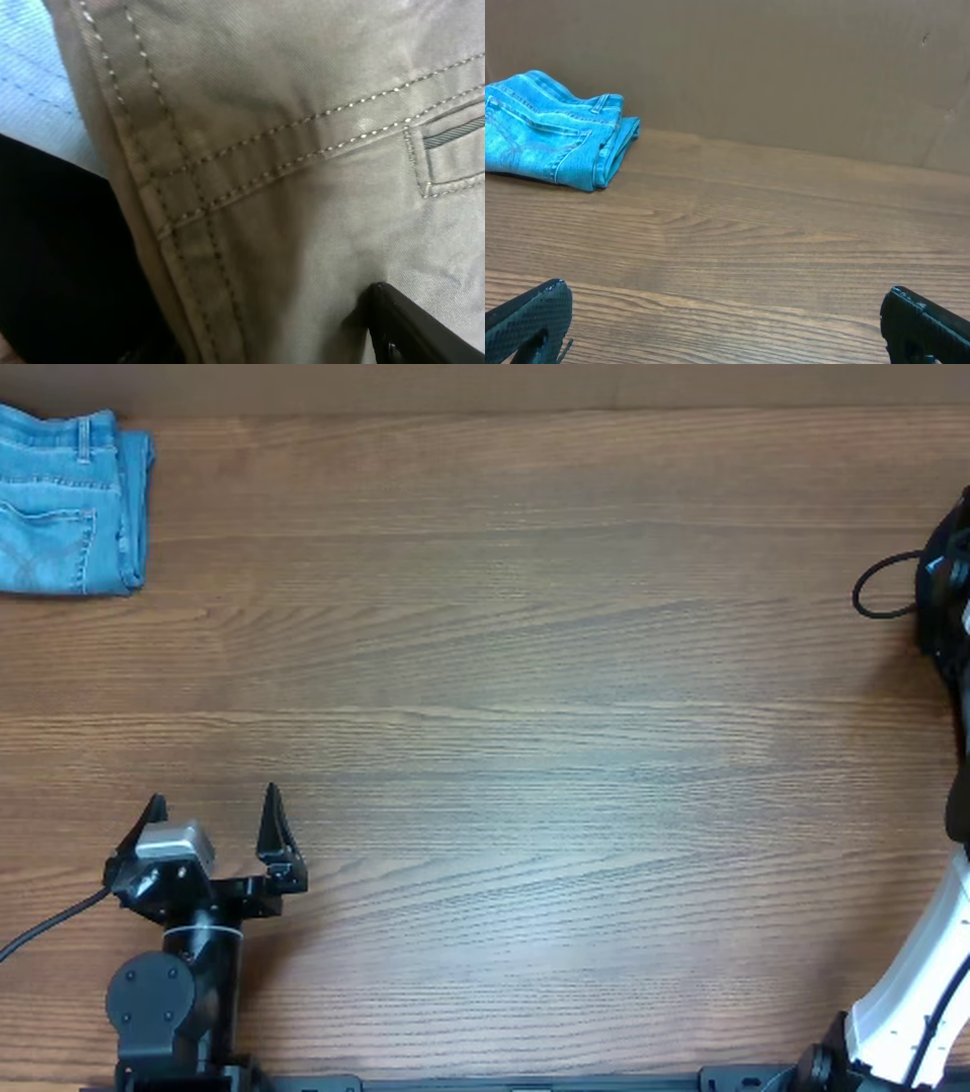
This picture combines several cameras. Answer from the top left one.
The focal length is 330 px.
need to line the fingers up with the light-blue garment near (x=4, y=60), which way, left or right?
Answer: left
